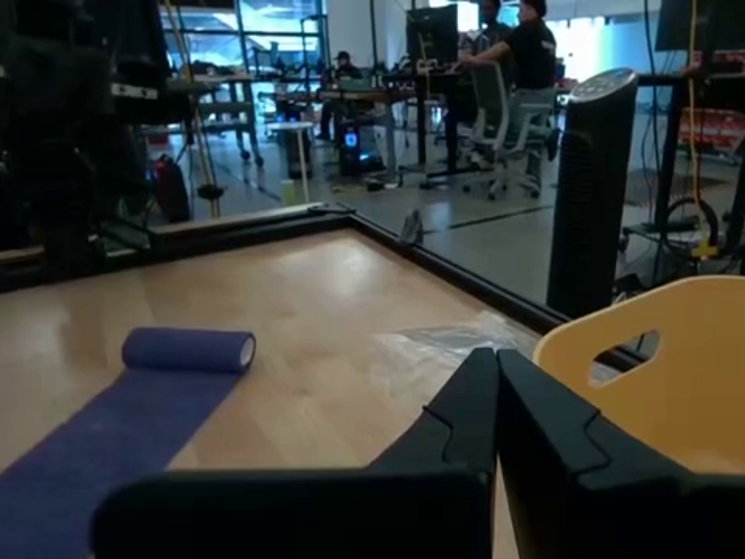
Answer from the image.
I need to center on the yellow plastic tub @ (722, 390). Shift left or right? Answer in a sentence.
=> The side of the gripper that the yellow plastic tub @ (722, 390) is on is the right.
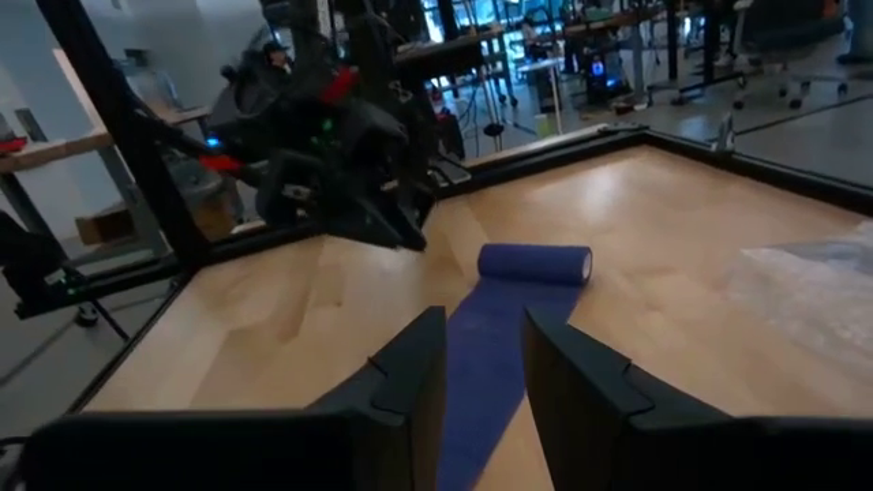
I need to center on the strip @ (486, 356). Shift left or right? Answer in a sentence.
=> The side of the gripper that the strip @ (486, 356) is on is the right.
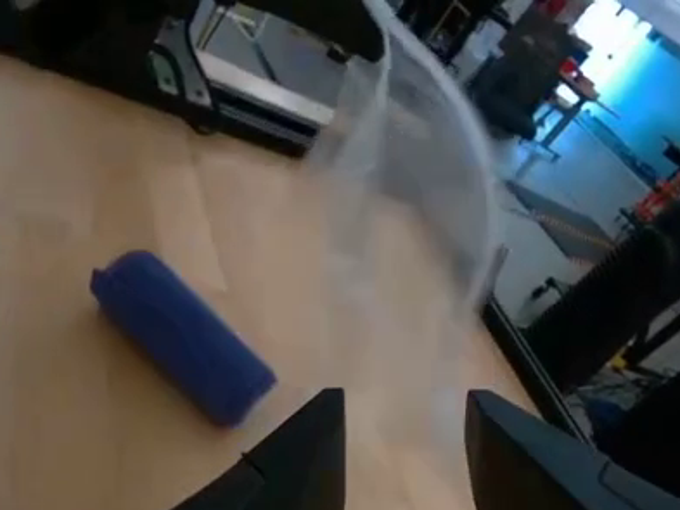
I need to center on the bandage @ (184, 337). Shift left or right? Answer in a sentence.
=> The side of the gripper that the bandage @ (184, 337) is on is the left.
